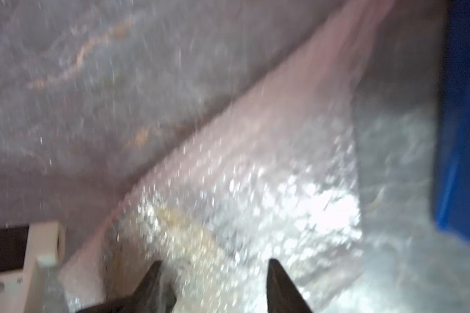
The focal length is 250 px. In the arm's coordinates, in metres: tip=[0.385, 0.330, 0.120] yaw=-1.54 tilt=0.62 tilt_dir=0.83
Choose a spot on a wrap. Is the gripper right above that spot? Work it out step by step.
Wrap: at (265, 185)
Spot straight below the gripper: (279, 199)
Error right in the picture: about -0.011 m
Error up in the picture: about 0.009 m
Picture right, in the arm's axes = (cos(yaw), sin(yaw)) = (cos(-1.54), sin(-1.54)) = (0.031, -1.000)
Picture up, in the arm's axes = (-sin(yaw), cos(yaw)) = (1.000, 0.031)
Move = error right * picture right + error up * picture up = -0.011 * (0.031, -1.000) + 0.009 * (1.000, 0.031) = (0.009, 0.011) m
Target = tip + move = (0.385, 0.330) + (0.009, 0.011) = (0.394, 0.341) m
Length of the move = sqrt(0.009^2 + 0.011^2) = 0.014 m
Lined up (within 0.02 m)? 0.014 < 0.02, so yes
